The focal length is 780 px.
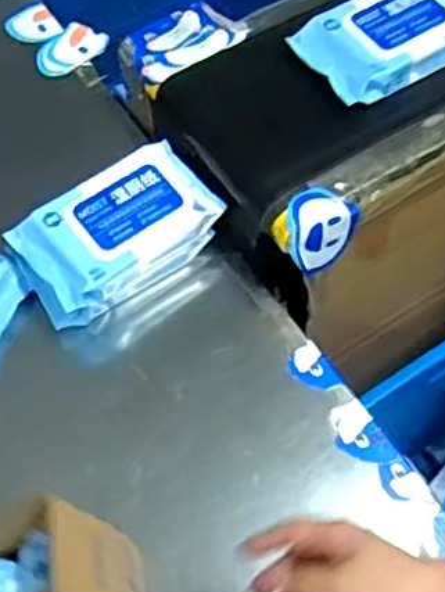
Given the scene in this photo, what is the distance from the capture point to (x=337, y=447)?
703 mm

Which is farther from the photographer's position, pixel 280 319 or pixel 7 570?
pixel 280 319

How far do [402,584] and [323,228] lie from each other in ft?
1.16

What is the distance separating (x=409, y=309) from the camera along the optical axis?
3.557 feet

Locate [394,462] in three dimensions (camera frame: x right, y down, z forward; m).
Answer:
(0.155, 0.150, 0.694)

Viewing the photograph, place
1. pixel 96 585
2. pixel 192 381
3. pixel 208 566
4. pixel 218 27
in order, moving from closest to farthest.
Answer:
pixel 96 585, pixel 208 566, pixel 192 381, pixel 218 27

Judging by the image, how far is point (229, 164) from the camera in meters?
0.75

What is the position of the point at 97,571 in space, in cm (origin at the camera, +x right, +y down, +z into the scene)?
(-8.8, 19.5, 55.1)

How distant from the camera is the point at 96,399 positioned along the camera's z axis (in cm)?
72.8

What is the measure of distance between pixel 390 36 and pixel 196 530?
50.0cm

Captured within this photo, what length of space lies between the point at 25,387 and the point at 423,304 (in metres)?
0.59

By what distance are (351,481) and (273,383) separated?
117 mm

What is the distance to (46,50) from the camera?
36.89 inches

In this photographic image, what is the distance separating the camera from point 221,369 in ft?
2.45

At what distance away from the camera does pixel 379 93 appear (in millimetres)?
754

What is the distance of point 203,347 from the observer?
75.7 centimetres

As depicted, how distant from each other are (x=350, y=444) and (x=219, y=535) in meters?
0.14

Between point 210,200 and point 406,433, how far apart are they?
78.0 centimetres

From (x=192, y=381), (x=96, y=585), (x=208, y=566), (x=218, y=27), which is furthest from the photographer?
(x=218, y=27)

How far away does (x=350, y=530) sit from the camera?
0.48 metres

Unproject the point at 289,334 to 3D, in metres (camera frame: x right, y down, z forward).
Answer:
(0.065, 0.038, 0.758)

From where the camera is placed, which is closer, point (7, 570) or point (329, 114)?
point (7, 570)

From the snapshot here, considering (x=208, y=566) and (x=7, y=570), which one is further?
(x=208, y=566)
